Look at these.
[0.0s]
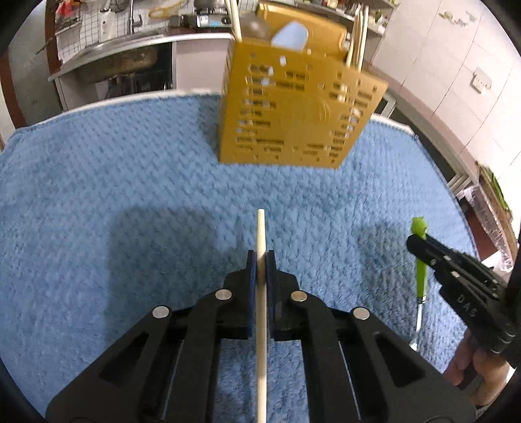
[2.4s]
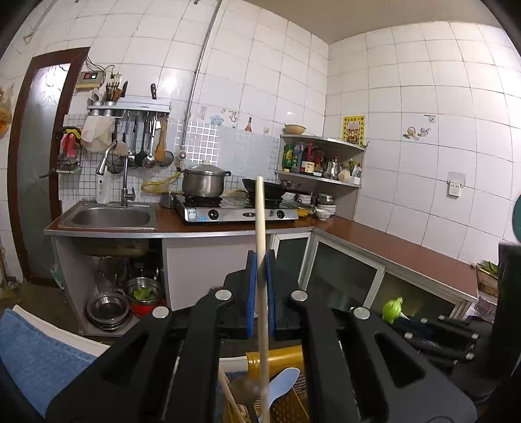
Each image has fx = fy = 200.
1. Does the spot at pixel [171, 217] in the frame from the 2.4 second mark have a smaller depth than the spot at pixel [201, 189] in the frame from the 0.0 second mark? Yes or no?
no
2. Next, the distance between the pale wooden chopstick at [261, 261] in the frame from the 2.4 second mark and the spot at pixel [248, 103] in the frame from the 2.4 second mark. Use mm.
1592
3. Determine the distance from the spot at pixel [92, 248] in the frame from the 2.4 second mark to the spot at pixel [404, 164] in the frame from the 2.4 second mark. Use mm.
2029
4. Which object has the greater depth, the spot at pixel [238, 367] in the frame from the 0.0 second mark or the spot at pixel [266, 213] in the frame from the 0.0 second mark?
spot at pixel [266, 213] in the frame from the 0.0 second mark
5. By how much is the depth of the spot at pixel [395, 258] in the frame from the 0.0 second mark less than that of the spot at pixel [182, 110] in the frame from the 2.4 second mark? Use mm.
1018
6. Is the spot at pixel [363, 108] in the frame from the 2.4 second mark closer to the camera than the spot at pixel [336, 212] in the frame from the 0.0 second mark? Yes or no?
no
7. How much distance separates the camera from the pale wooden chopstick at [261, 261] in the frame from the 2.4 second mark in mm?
119
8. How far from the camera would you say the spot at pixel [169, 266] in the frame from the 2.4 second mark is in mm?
890
